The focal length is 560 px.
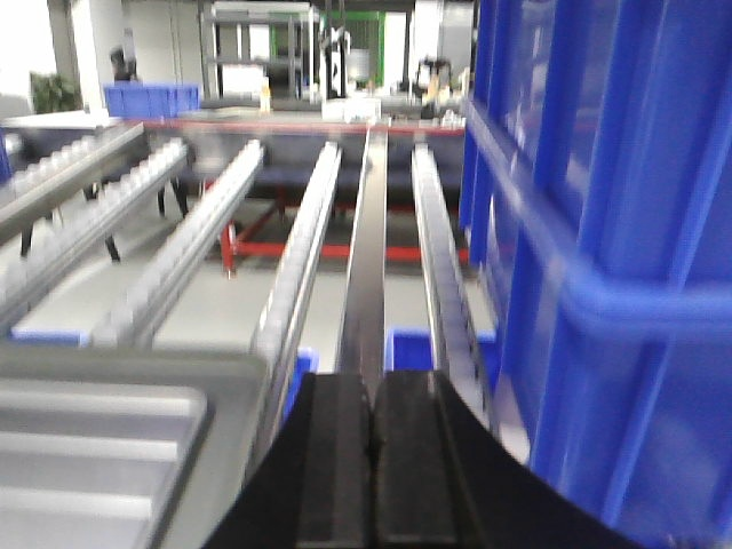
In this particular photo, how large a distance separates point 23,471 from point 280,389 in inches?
7.07

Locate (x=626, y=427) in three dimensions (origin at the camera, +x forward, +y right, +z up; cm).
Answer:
(28.8, 13.2, -8.7)

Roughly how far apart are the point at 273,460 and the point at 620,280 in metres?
0.209

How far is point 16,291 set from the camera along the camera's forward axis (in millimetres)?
598

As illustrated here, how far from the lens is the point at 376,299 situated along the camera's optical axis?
54.2 centimetres

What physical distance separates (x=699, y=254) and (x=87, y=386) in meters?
0.411

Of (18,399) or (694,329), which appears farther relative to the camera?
(18,399)

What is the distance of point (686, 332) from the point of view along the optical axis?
0.791ft

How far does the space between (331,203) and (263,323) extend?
34.4 centimetres

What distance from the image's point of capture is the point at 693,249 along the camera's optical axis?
0.764 ft

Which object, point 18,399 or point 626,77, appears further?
point 18,399

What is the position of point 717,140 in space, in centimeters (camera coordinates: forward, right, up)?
(21.7, 13.4, 4.4)

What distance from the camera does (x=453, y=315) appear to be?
54.4 centimetres

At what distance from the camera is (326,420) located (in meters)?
0.096

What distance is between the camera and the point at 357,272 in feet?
1.935

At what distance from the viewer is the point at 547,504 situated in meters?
0.072

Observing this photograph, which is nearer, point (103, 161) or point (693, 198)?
point (693, 198)
